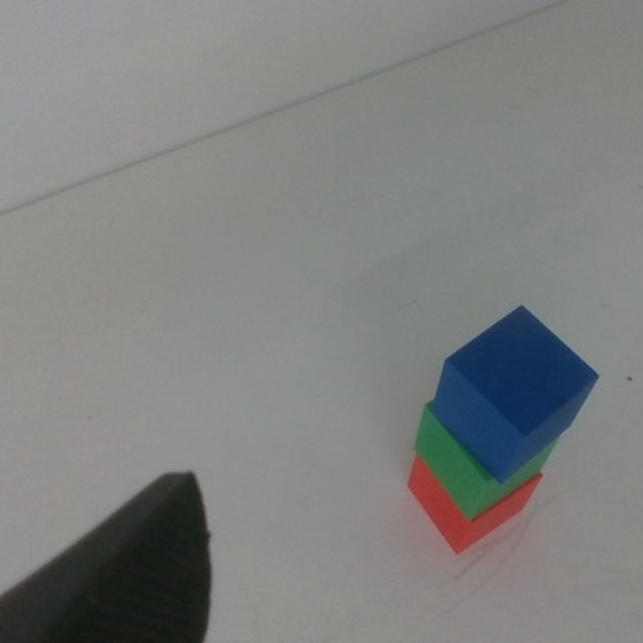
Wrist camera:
Query: How far should the hand move laterally to line up with the green cube at 474,490?
Result: 1.7 cm right, approximately.
Query: Sideways adjustment for the blue cube at 517,383?
Result: Approximately 3.4 cm right.
Query: How far ahead along the tool axis is the blue cube at 517,383 from the TCP?
Result: Close to 22.4 cm.
Query: what's the forward distance to the green cube at 474,490 from the fingertips along the approach axis
Result: About 24.3 cm.
